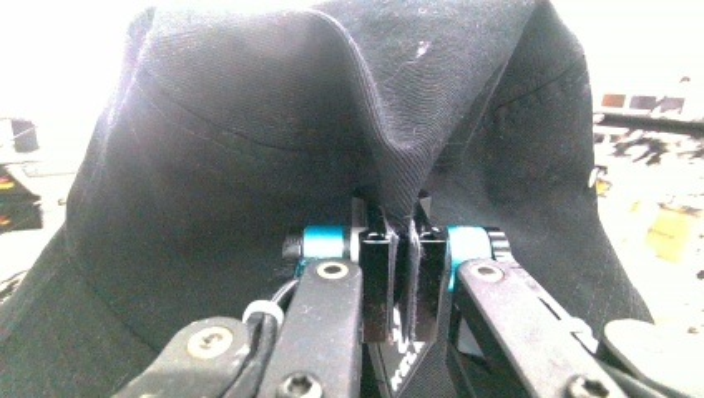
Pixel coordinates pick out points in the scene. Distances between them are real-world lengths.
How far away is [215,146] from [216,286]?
6.2cm

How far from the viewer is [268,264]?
0.480 ft

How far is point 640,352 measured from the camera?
0.056 m

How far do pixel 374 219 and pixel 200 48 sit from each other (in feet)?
0.230

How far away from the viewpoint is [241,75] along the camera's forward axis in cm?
10.5

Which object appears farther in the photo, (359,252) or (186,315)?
(186,315)

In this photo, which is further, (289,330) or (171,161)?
(171,161)

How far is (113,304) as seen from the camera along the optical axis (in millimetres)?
156

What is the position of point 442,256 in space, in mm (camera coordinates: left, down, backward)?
(-23, 15, -89)

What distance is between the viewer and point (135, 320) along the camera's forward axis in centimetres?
15.0

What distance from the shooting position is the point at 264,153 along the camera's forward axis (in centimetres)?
12.1

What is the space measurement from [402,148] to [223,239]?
8.9cm

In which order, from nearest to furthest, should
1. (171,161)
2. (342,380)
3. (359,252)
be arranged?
(342,380)
(359,252)
(171,161)

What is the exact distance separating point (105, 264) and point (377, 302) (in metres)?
0.137

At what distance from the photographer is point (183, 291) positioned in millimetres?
150

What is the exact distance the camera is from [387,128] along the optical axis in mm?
92

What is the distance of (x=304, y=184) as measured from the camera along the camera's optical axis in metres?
0.132

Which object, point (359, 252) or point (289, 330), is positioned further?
point (359, 252)

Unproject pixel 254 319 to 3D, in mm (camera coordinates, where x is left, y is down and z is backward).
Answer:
(18, 23, -66)

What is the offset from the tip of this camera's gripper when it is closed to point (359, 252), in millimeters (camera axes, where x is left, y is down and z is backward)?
(9, 7, 26)

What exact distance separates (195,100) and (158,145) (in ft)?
0.080

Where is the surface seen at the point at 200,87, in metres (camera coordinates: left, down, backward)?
(0.047, -0.034, -0.111)

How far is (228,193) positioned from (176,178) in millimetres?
20

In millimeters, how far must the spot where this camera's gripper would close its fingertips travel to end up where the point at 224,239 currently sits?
70

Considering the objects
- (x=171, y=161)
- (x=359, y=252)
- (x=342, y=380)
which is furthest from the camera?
(x=171, y=161)

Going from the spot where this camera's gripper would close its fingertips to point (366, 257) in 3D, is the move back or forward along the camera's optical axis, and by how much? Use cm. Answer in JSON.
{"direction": "back", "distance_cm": 2.6}

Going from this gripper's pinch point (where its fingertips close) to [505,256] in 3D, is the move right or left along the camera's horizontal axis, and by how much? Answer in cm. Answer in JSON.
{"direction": "right", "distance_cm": 2.6}
